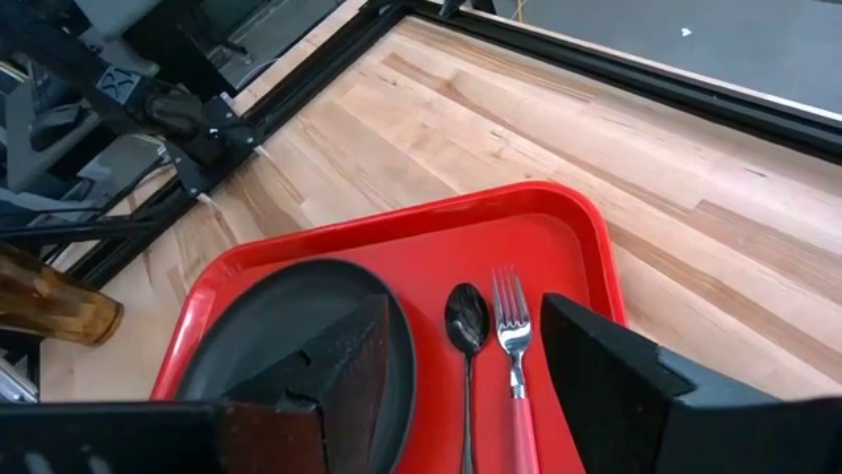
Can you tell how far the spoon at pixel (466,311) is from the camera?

approx. 13.8 inches

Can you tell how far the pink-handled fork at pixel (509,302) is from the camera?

approx. 13.9 inches

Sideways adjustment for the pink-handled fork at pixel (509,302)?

2.2 inches to the right

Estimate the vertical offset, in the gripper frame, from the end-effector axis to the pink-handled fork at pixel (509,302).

4.6 inches down

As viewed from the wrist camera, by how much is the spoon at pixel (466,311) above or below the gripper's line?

4.8 inches down

